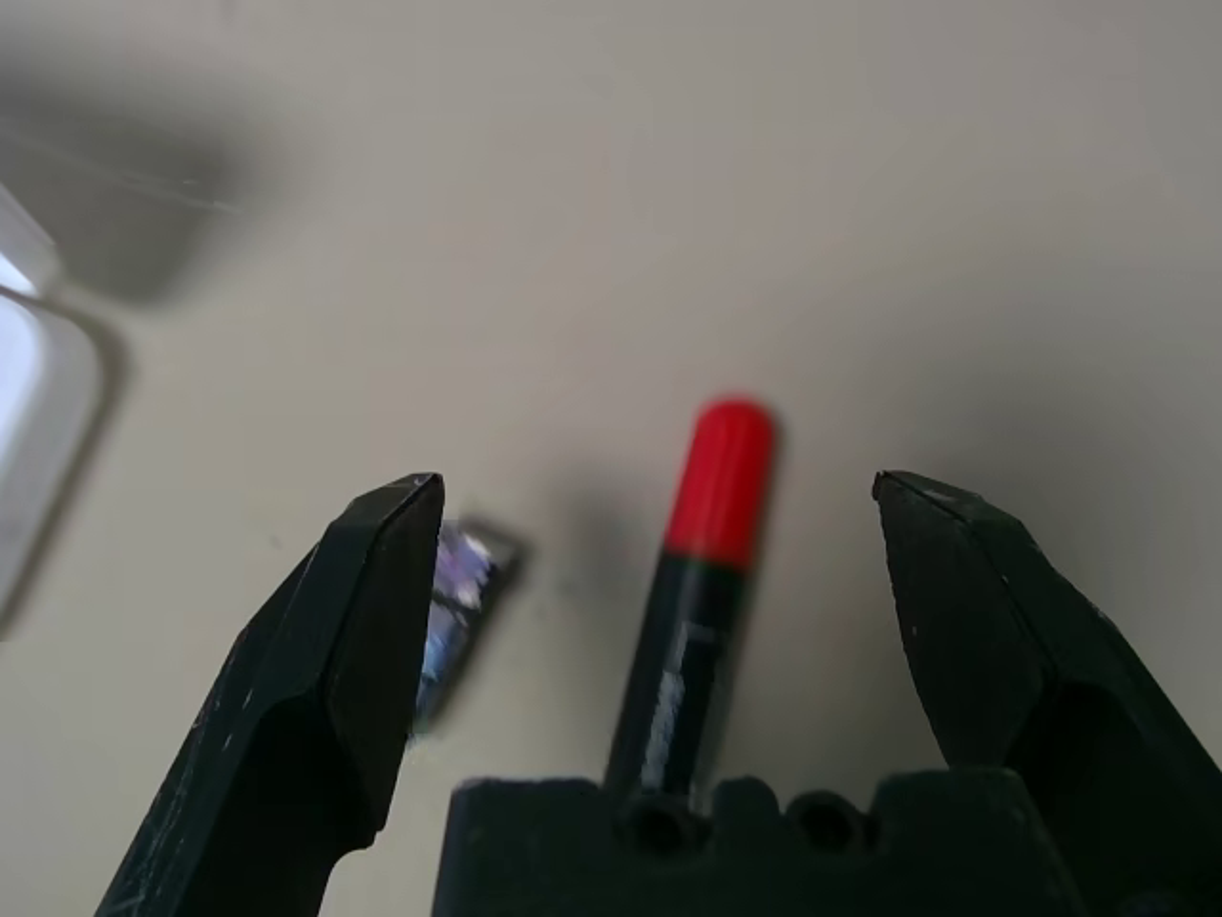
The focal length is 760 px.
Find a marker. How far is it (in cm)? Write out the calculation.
Location: (707, 558)
Edge pixels: (652, 589), (737, 611)
Apparent size = sqrt((737 - 652)**2 + (611 - 589)**2) = 88 px
Real size ~ 1.7 cm
Distance from the camera = focal length * real size / apparent size = 760 * 1.7 / 88 = 14.7 cm
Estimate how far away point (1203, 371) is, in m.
0.148
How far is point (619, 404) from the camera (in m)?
0.164
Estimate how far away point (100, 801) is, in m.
0.166
